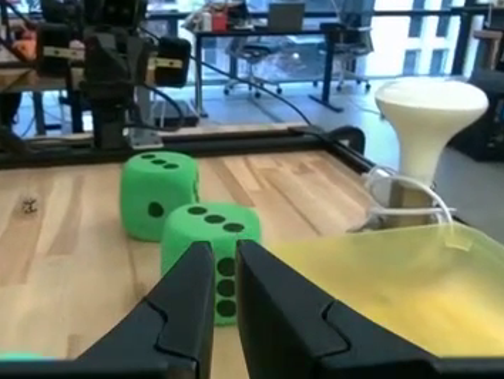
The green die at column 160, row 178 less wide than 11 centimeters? Yes.
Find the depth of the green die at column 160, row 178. ~48.2 centimeters.
